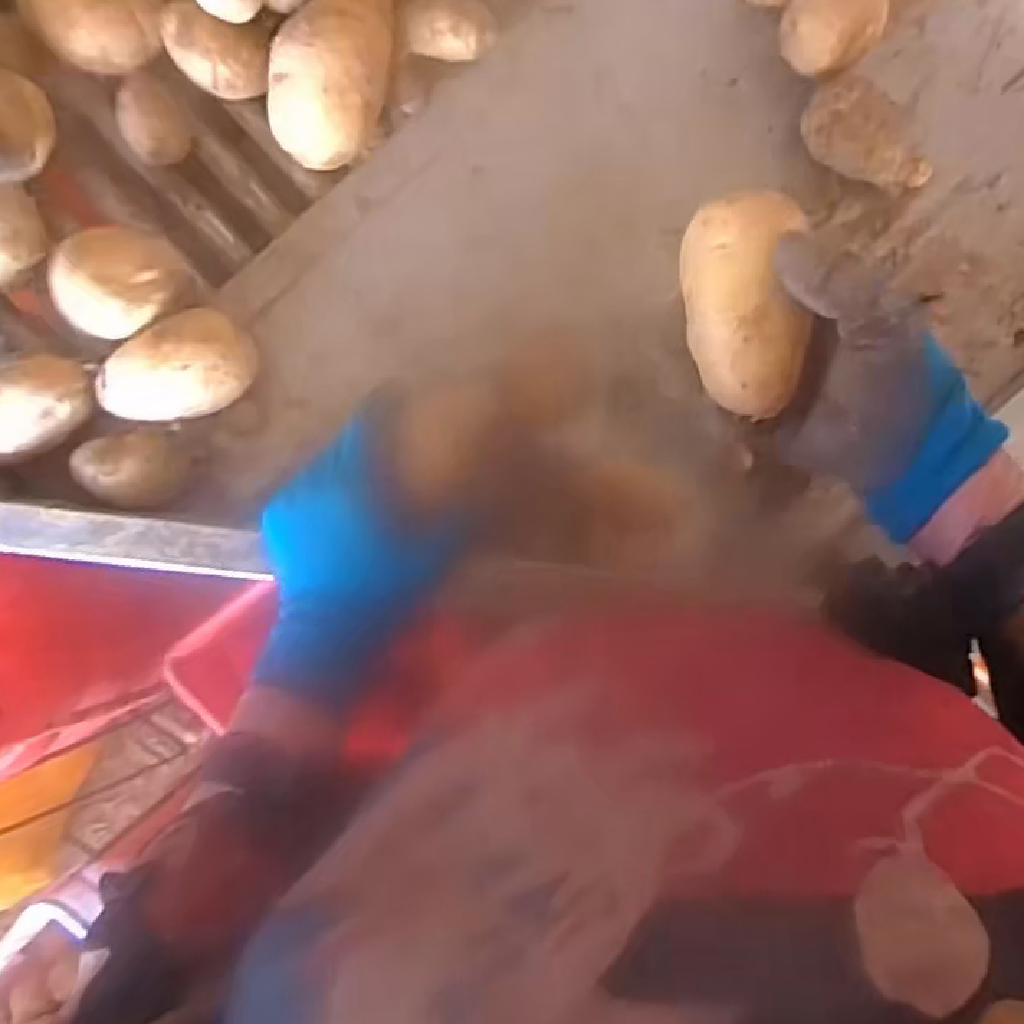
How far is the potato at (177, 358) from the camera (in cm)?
48.8
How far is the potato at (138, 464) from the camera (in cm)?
49.9
